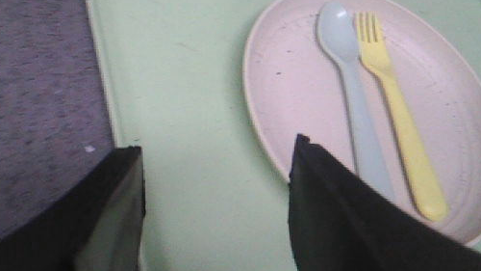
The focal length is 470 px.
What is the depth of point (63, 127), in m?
0.271
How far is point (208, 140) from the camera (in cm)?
29.5
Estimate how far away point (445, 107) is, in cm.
36.4
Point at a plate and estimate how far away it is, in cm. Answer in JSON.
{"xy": [294, 94], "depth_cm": 32.9}
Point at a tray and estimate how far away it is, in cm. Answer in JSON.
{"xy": [174, 5], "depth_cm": 33.9}
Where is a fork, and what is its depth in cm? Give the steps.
Pixel: (429, 198)
Edge pixels: (359, 12), (437, 220)
Span in the image = √((437 - 359)² + (220 - 12)²) = 222 px
Actual span ≈ 15.9 cm
Distance = focal length × actual span / span in the image = 470 × 15.9 / 222 = 33.7 cm
